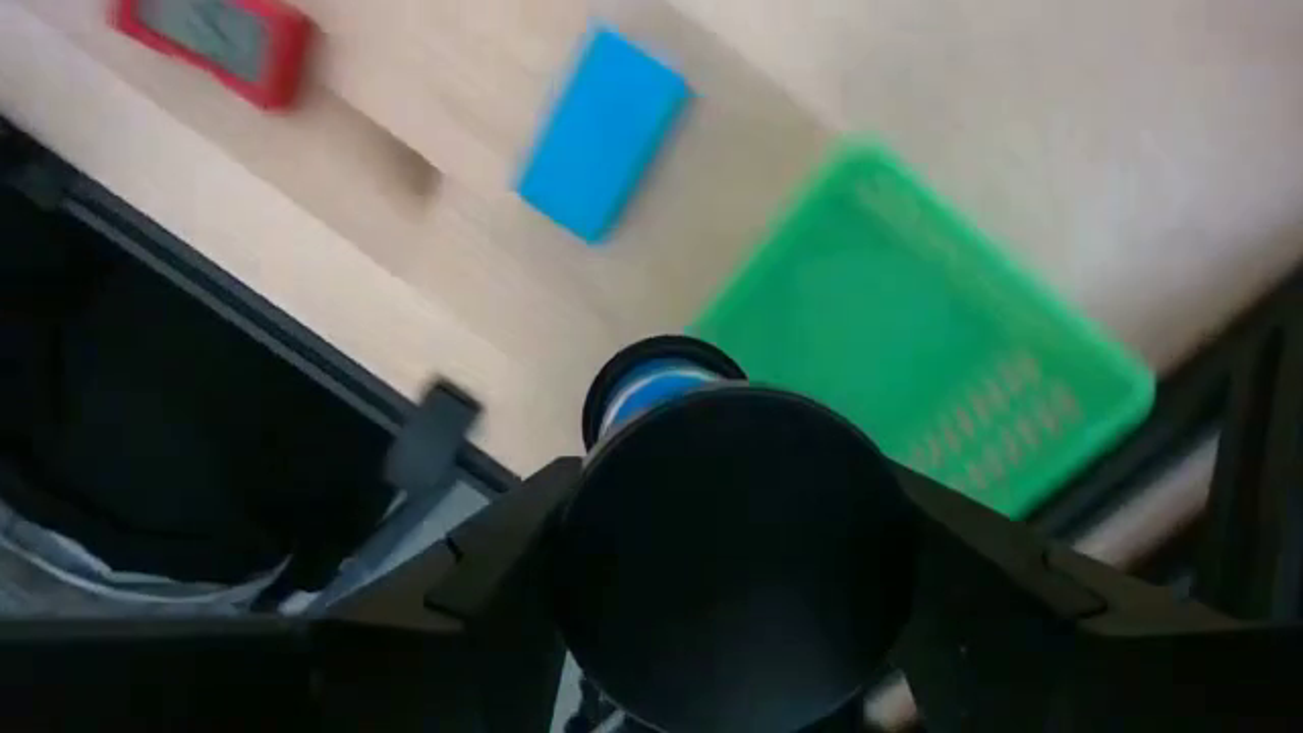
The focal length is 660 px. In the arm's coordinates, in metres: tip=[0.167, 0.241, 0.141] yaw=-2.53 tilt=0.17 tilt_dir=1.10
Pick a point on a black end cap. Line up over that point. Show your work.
Black end cap: pixel (725, 534)
Where the gripper would land: (717, 480)
Gap right in the picture ≈ 0.002 m
Gap up in the picture ≈ 0.008 m (measured parallel to the ground, though from here the point appears below the landing spot)
Picture right, in the arm's axes = (cos(yaw), sin(yaw)) = (cos(-2.53), sin(-2.53)) = (-0.819, -0.574)
Picture up, in the arm's axes = (-sin(yaw), cos(yaw)) = (0.574, -0.819)
Move = gap right × picture right + gap up × picture up = 0.002 × (-0.819, -0.574) + 0.008 × (0.574, -0.819) = (0.003, -0.008) m
Target = tip + move = (0.167, 0.241) + (0.003, -0.008) = (0.170, 0.233) m
Distance to move = √(0.003² + (-0.008)²) = 0.009 m
Lined up before the move (within 0.02 m)? 0.009 < 0.02, so yes
